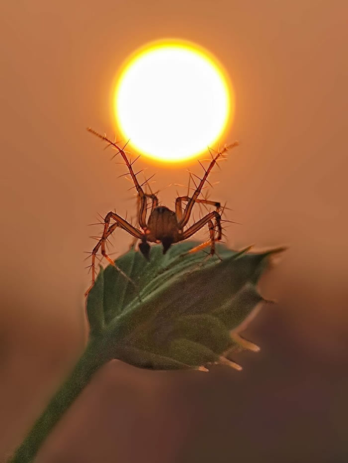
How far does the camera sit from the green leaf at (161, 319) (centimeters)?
5.7 centimeters
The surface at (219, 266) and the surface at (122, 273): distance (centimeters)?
1.0 centimeters
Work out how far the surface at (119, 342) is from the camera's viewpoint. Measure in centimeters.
5.8 centimeters
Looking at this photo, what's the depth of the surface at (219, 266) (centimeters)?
5.8 centimeters
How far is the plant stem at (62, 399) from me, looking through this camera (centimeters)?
5.5 centimeters
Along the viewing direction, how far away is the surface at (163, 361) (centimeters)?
5.8 centimeters
